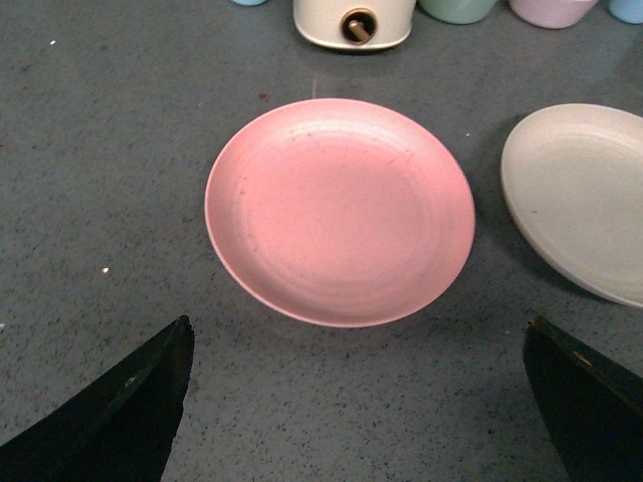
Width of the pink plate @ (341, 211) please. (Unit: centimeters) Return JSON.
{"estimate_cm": 21.9}
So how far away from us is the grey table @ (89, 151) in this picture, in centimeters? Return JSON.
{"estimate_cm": 37.4}
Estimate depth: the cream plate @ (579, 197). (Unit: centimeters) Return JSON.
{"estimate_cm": 37.3}
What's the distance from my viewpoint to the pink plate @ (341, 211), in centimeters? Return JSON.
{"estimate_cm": 35.7}
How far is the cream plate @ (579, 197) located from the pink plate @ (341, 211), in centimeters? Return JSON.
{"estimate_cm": 22.6}
